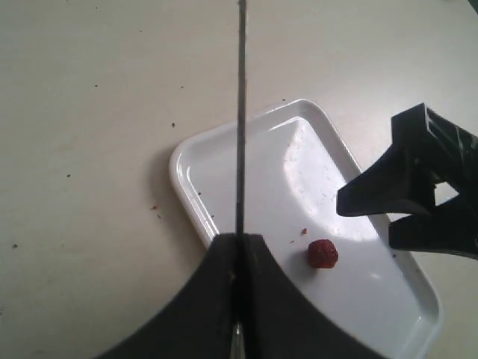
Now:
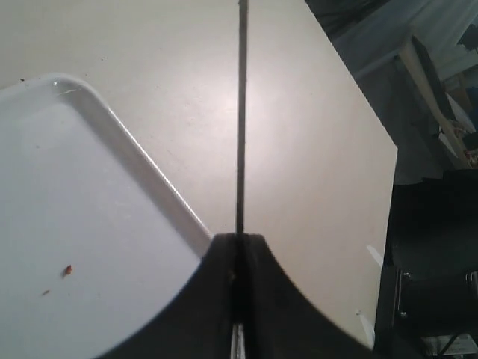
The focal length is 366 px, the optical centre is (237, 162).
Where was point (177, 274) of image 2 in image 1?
[372, 258]
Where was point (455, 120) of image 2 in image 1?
out of view
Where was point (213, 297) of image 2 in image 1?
on the gripper
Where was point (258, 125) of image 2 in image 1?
hidden
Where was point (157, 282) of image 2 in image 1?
[359, 259]
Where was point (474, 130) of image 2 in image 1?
out of view
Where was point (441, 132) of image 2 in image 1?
out of view
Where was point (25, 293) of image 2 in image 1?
[283, 239]
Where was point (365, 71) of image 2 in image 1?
out of view
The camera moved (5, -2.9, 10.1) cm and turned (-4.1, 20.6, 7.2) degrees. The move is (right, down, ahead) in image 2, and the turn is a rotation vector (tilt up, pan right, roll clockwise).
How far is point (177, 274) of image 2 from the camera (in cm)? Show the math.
Same point in image 1: (372, 258)
Lens distortion: small
Corrected for the turn = (372, 258) rotated by (4.1, -20.6, -7.2) degrees = (242, 217)
Parallax in x = 242 - 177 = 65 px
Pixels from centre = 242 - 237 = 5 px
Depth = (focal length × move right - pixels from centre × move ahead) / parallax = (366 × 5 - 5 × 10.1) / 65 = (1830 - 50.5) / 65 = 1779.5 / 65 = 27.4 cm
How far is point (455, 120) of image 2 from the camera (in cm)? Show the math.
Same point in image 1: out of view, so can't triangulate
Depth by eye ≈ 179.8 cm
